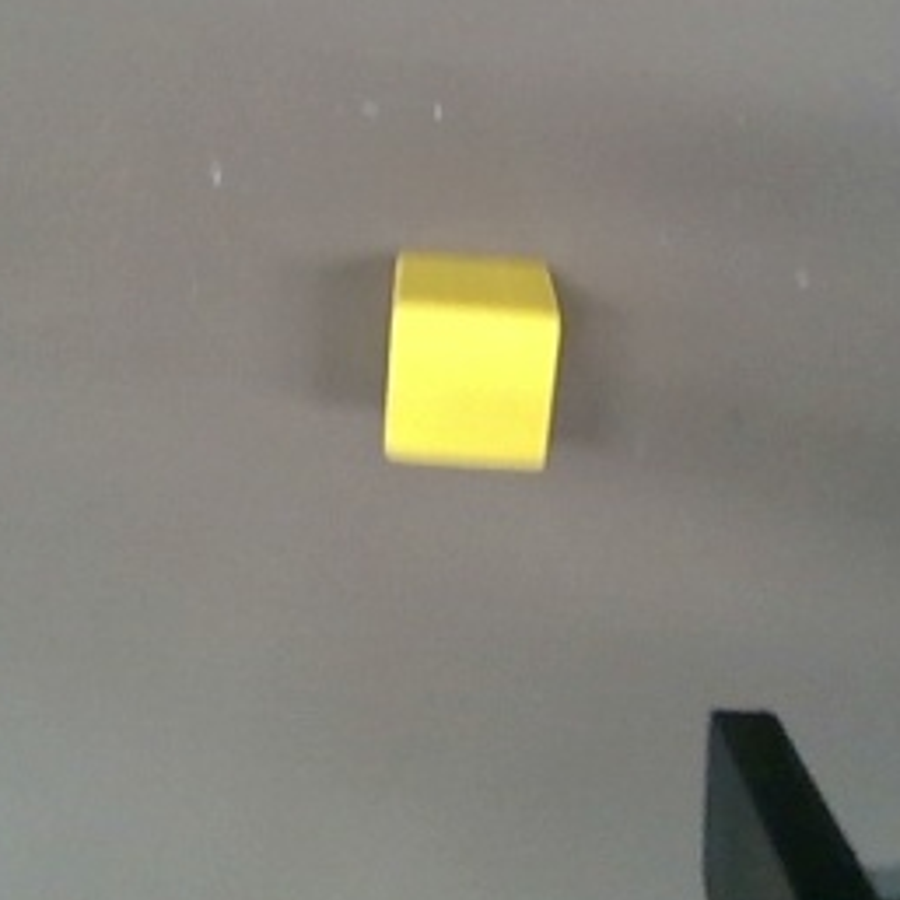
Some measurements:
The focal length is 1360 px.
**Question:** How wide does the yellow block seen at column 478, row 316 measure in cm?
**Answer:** Side to side, the width of the yellow block seen at column 478, row 316 is about 4.9 centimetres.

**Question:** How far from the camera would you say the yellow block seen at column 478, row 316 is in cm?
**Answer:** In camera coordinates, the yellow block seen at column 478, row 316 has a depth of 39.8 centimetres.

